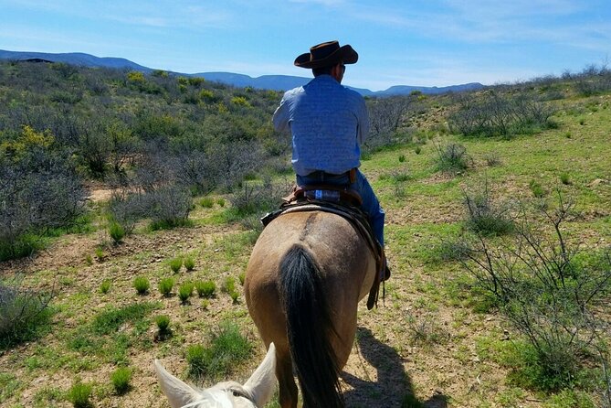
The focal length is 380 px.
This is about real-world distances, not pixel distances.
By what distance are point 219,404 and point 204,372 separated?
8.41 feet

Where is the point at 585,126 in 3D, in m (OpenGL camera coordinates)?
(8.43, 2.32, -11.53)

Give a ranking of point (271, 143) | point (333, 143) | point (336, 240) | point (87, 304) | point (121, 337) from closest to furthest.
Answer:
point (336, 240) → point (333, 143) → point (121, 337) → point (87, 304) → point (271, 143)

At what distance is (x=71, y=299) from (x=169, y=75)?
34.7 m

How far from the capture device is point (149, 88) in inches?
1093

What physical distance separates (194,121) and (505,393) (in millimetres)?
19858

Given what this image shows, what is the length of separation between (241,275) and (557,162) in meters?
7.51

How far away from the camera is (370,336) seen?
3979mm

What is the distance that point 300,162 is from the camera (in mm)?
2867

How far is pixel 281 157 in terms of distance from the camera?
1434 cm

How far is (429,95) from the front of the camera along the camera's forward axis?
117 ft

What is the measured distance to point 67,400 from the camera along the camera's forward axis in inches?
126

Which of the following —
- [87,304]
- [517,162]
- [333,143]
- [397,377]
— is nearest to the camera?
[333,143]

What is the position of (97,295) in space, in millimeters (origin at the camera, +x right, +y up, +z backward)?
(-2710, -1183, -4992)

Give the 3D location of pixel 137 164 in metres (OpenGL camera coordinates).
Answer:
(-5.58, 1.32, -12.74)

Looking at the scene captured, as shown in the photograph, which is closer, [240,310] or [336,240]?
[336,240]

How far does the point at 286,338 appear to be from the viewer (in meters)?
2.15

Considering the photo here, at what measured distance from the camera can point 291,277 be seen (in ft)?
6.28

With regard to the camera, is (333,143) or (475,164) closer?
(333,143)

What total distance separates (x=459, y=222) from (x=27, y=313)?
6065 mm

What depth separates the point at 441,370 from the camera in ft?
11.1

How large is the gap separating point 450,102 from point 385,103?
5824mm

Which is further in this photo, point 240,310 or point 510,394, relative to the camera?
point 240,310
